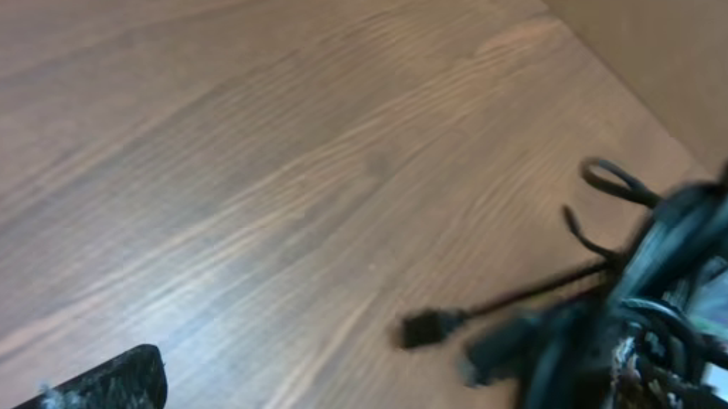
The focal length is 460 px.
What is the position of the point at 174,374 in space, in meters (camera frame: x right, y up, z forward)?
(-0.154, -0.139, 0.383)

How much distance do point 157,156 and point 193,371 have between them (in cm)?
20.6

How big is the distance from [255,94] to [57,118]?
0.615 ft

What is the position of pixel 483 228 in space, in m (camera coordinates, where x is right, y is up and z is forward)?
(0.146, -0.029, 0.551)

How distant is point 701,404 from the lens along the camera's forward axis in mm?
67

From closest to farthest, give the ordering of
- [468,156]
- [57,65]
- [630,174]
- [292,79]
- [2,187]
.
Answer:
[2,187]
[57,65]
[292,79]
[468,156]
[630,174]

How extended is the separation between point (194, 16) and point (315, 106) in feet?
0.566

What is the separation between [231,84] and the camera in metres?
0.523

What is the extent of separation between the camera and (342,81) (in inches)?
22.76

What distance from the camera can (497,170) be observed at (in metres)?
0.600

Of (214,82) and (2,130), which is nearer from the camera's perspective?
(2,130)

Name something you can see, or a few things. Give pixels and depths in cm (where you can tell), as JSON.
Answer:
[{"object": "plug", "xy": [424, 329], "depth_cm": 46.9}, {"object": "cables", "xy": [650, 282]}]

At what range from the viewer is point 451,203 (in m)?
0.550

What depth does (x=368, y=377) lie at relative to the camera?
0.431 m

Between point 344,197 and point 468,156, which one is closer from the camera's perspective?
point 344,197

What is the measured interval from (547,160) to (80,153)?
21.98 inches

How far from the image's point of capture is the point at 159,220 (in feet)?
1.420

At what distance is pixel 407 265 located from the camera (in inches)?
19.52
